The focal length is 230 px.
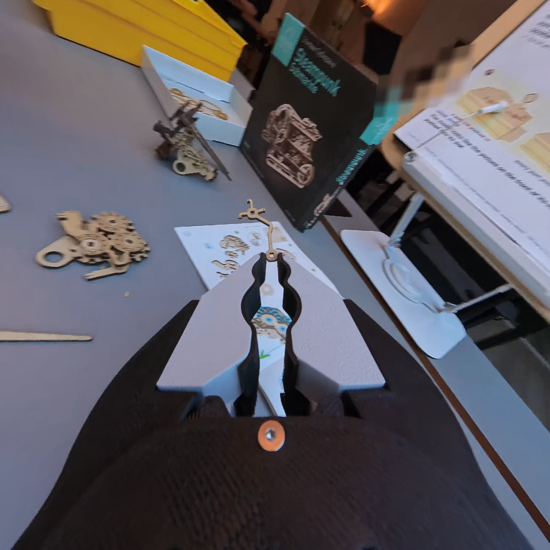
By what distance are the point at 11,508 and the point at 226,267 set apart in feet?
0.568

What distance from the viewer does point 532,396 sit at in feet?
6.627

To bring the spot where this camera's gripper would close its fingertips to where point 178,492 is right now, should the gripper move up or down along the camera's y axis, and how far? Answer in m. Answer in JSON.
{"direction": "down", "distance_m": 0.053}

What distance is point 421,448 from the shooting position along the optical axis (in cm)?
5.1

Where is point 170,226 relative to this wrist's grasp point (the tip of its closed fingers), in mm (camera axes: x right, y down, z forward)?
(-97, -33, 66)

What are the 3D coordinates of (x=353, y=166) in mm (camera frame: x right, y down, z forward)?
(86, -119, 253)

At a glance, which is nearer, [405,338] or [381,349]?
[381,349]

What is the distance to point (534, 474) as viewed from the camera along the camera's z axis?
257mm

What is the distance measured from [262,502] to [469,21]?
5.472 meters

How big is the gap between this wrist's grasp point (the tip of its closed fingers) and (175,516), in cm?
12.7

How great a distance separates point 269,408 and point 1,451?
0.438ft

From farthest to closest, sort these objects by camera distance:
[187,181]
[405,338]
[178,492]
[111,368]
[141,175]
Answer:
[405,338] → [187,181] → [141,175] → [111,368] → [178,492]

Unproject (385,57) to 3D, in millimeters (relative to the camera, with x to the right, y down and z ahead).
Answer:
(725, -1426, 1511)

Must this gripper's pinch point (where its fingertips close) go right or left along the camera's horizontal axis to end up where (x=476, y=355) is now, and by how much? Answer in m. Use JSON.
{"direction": "right", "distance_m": 0.313}

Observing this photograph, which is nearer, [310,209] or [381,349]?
[381,349]

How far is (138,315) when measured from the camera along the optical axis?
0.160 meters

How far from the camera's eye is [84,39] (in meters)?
0.337

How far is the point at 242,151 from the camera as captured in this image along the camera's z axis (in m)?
0.384

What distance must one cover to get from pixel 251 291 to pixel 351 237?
1.066 feet

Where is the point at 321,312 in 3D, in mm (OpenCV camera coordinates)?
(18, 15, 89)

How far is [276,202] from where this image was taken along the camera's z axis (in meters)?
0.343

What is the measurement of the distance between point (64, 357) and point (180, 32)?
0.510m

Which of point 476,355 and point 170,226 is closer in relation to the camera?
point 170,226

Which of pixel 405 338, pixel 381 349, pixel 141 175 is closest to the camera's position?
pixel 381 349

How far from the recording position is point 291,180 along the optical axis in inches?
12.31

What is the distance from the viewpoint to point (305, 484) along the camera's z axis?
0.043m

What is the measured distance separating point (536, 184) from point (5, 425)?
0.418 m
